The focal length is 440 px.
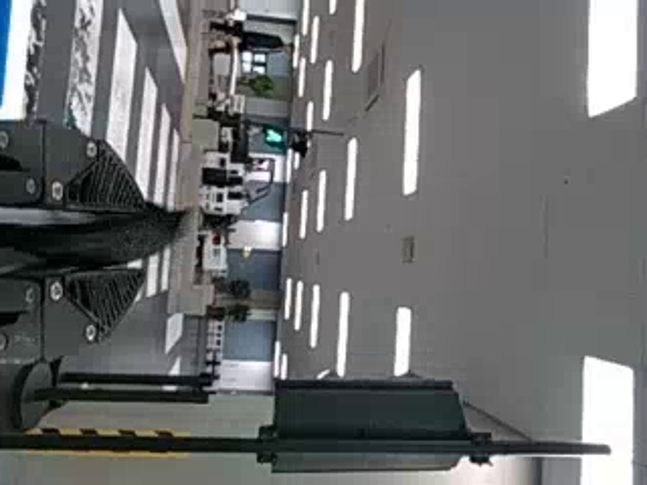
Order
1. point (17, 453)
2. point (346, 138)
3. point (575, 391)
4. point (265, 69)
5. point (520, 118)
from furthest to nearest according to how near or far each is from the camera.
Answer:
point (265, 69) → point (346, 138) → point (520, 118) → point (575, 391) → point (17, 453)

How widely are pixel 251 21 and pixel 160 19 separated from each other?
7.564 meters

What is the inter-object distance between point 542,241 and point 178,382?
2.156 m

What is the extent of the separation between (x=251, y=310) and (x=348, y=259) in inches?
223.67

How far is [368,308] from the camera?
18.123 ft

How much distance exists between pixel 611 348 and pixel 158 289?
15.245 ft

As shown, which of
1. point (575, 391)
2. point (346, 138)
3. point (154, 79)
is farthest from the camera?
point (346, 138)

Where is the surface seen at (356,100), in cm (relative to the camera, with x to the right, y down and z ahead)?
(49.9, -221.0, 683.8)

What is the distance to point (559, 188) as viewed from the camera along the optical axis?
246.6cm

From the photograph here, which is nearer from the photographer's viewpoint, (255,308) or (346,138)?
(346,138)

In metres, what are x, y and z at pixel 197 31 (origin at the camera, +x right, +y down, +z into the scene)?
(-1.819, -3.042, 6.101)

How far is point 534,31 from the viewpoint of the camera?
2770 millimetres

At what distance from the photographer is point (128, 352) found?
154.71 inches

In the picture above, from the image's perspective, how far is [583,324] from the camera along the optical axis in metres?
2.236

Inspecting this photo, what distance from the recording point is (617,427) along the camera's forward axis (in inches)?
78.75

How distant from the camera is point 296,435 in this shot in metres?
1.512

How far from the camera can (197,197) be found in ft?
24.097

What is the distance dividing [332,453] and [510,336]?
1654 mm

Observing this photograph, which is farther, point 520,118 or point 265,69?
point 265,69

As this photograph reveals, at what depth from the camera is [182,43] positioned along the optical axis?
18.903 ft

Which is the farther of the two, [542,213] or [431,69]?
[431,69]

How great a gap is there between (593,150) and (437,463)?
65.11 inches

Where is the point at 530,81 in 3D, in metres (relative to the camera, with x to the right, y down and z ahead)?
(1.253, -0.982, 2.778)
